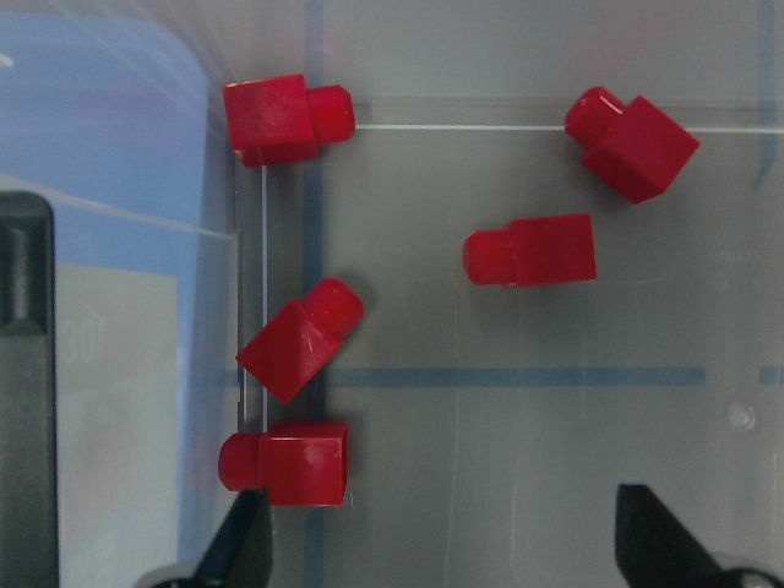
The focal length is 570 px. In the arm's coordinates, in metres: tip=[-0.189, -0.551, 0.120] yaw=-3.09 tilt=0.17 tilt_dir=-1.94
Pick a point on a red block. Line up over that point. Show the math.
Red block: pixel (638, 147)
Where the gripper would land: (404, 420)
Offset right in the picture ≈ 0.108 m
Offset up in the picture ≈ 0.129 m
Picture right, in the arm's axes = (cos(yaw), sin(yaw)) = (cos(-3.09), sin(-3.09)) = (-0.999, -0.052)
Picture up, in the arm's axes = (-sin(yaw), cos(yaw)) = (0.052, -0.999)
Move = offset right · picture right + offset up · picture up = 0.108 · (-0.999, -0.052) + 0.129 · (0.052, -0.999) = (-0.101, -0.134) m
Target = tip + move = (-0.189, -0.551) + (-0.101, -0.134) = (-0.290, -0.685) m
Distance to move = √((-0.101)² + (-0.134)²) = 0.168 m
Lined up to begin with (within 0.02 m)? 0.168 ≥ 0.02, so no
